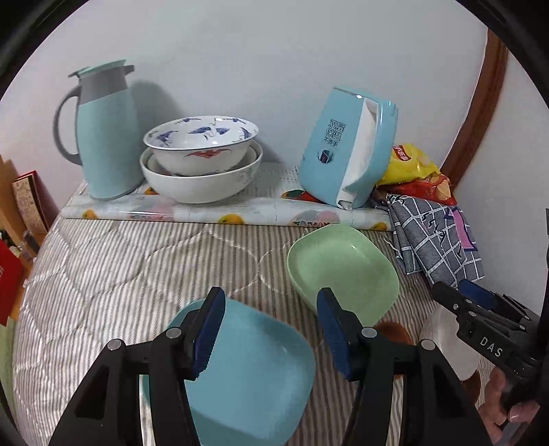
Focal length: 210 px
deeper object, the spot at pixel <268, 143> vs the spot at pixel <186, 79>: the spot at pixel <268, 143>
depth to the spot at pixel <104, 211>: 257mm
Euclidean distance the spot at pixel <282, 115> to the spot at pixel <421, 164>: 315mm
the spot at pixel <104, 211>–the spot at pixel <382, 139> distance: 416mm
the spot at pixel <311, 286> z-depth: 258mm
